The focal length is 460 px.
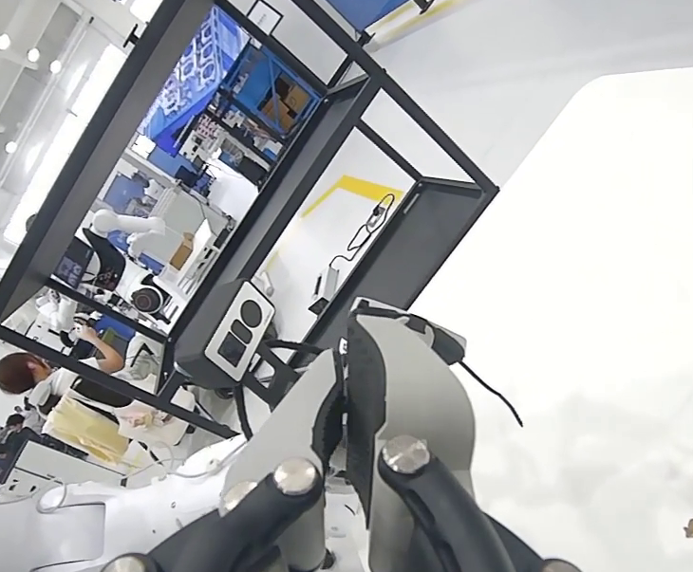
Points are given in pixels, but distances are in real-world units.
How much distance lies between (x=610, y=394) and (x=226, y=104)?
3694mm

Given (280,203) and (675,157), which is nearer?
(675,157)

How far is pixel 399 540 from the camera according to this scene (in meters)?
0.087

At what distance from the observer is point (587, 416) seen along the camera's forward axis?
13.62 inches

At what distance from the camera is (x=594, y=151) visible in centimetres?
50.8

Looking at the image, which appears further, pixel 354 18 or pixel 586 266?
pixel 354 18

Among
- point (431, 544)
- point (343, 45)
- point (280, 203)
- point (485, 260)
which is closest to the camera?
point (431, 544)

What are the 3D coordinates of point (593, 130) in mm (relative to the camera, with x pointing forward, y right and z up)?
(528, 281, 173)

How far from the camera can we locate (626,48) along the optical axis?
1.700 metres

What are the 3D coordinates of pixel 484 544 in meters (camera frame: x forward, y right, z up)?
(0.070, 0.022, -0.042)

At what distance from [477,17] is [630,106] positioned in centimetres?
314.0

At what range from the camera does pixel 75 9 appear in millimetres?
4694

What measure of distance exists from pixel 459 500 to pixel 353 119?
0.890 metres

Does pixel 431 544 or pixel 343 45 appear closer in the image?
pixel 431 544

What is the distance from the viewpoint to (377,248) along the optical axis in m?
1.261

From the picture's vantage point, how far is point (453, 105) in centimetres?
265.8

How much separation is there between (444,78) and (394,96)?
231.8cm

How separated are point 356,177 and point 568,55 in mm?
1427

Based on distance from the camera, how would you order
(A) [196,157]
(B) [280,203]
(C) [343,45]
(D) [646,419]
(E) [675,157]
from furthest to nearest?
(A) [196,157]
(B) [280,203]
(C) [343,45]
(E) [675,157]
(D) [646,419]

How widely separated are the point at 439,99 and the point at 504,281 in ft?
8.591

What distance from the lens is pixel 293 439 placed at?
0.332 feet

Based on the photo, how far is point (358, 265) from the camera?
1.288 meters

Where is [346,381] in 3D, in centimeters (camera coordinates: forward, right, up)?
(12.5, 0.0, -2.8)
